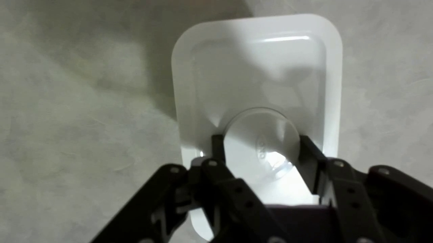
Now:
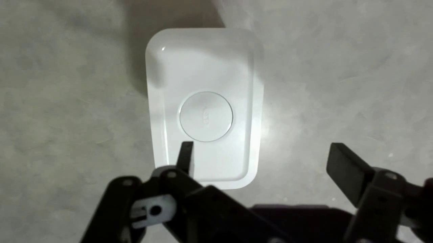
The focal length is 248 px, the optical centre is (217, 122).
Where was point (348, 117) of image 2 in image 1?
[419, 129]
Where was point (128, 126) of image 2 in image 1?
[150, 149]
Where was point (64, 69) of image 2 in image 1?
[76, 85]
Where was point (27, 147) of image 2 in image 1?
[37, 178]
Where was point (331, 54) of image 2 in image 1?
[396, 52]
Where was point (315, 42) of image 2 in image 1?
[375, 38]
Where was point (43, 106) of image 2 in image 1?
[54, 130]
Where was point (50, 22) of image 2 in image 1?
[61, 32]
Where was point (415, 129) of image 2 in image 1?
out of view
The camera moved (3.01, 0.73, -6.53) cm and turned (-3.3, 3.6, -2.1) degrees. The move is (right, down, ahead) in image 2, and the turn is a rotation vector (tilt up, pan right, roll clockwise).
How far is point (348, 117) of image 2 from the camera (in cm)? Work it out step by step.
In image 1: (419, 129)
Lens distortion: small
With the camera's turn undone = (419, 129) rotated by (3.3, -3.6, 2.1) degrees = (394, 121)
Disparity in x = 394 - 348 = 46 px
Pixels from centre = 394 - 217 = 177 px
Depth = (focal length × move right - pixels from centre × move ahead) / disparity = (248 × 3.01 - 177 × (-6.53)) / 46 = (746.48 - (-1155.81)) / 46 = 1902.29 / 46 = 41.4 cm
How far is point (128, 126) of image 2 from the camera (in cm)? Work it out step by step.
In image 1: (150, 149)
Lens distortion: small
With the camera's turn undone = (150, 149) rotated by (3.3, -3.6, 2.1) degrees = (133, 132)
Disparity in y = 132 - 126 = 6 px, too small to triangulate
Estimated depth ≈ 39.5 cm
